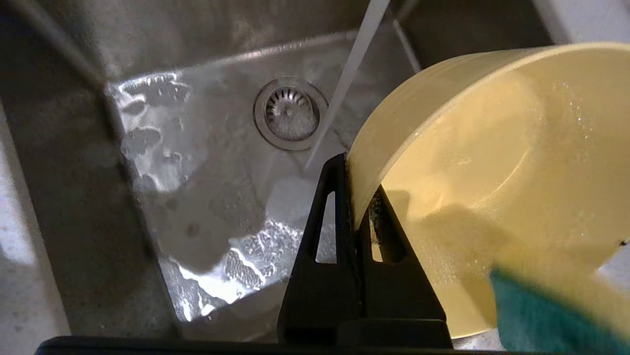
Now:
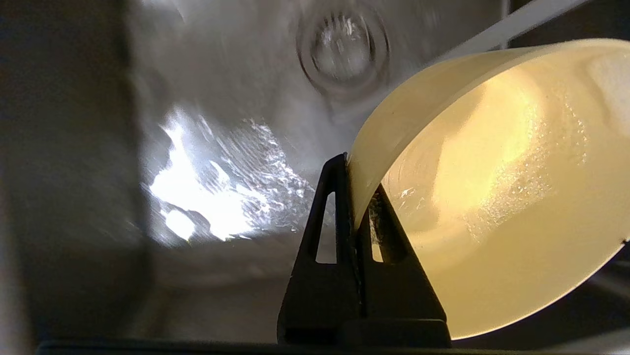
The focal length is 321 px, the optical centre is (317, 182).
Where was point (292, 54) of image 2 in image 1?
[253, 131]
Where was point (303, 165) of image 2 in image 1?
[290, 214]
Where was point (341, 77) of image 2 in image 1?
[298, 135]
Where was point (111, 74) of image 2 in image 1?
[118, 186]
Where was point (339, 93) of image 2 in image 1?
[300, 148]
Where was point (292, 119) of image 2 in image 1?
[269, 180]
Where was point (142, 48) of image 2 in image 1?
[138, 163]
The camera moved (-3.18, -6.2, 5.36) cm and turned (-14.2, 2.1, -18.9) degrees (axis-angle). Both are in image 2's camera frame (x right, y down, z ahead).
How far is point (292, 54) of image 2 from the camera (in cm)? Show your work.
In image 1: (253, 131)
Lens distortion: small
Without the rotation = (253, 131) rotated by (14.2, -2.1, 18.9) degrees = (271, 23)
Parallax in y = 23 - 54 = -31 px
Pixels from centre = 23 - 182 = -159 px
Depth = (focal length × move down - pixels from centre × move ahead) / parallax = (321 × (-6.2) - (-159) × 5.36) / (-31) = (-1990.2 - (-852.24)) / (-31) = -1137.96 / (-31) = 36.7 cm
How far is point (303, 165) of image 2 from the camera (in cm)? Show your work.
In image 1: (290, 214)
Lens distortion: small
Without the rotation = (290, 214) rotated by (14.2, -2.1, 18.9) degrees = (282, 123)
Parallax in y = 123 - 165 = -42 px
Pixels from centre = 123 - 182 = -59 px
Depth = (focal length × move down - pixels from centre × move ahead) / parallax = (321 × (-6.2) - (-59) × 5.36) / (-42) = (-1990.2 - (-316.24)) / (-42) = -1673.96 / (-42) = 39.9 cm
